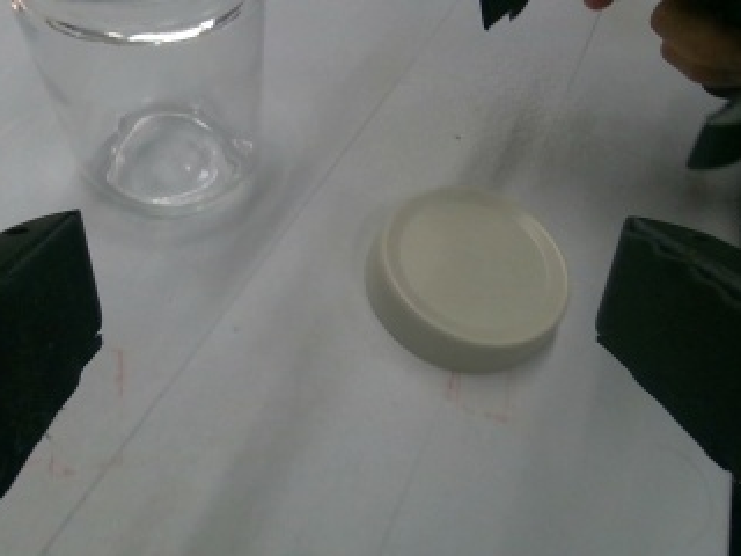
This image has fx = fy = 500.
width of the lid in scene (mm): 77
3D dist the lid at (473, 276) to the jar at (156, 105) (mm): 139
